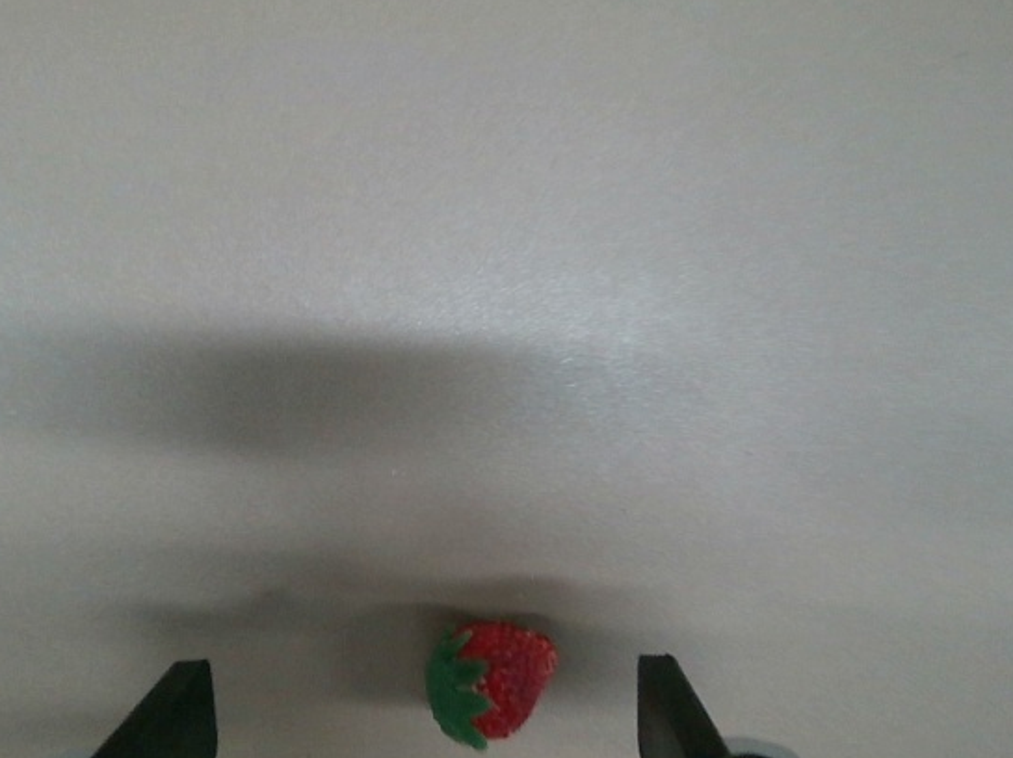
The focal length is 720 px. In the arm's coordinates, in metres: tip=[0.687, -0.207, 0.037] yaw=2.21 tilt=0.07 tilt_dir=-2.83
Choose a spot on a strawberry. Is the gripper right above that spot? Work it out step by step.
Strawberry: at (489, 671)
Where the gripper would land: (432, 611)
Offset right in the image ≈ 0.015 m
Offset up in the image ≈ -0.009 m
Image right, in the arm's axes = (cos(yaw), sin(yaw)) = (cos(2.21), sin(2.21)) = (-0.597, 0.803)
Image up, in the arm's axes = (-sin(yaw), cos(yaw)) = (-0.803, -0.597)
Move = offset right × image right + offset up × image up = 0.015 × (-0.597, 0.803) + (-0.009) × (-0.803, -0.597) = (-0.002, 0.017) m
Target = tip + move = (0.687, -0.207) + (-0.002, 0.017) = (0.685, -0.190) m
Length of the move = √((-0.002)² + 0.017²) = 0.017 m
Lined up (within 0.02 m)? 0.017 < 0.02, so yes
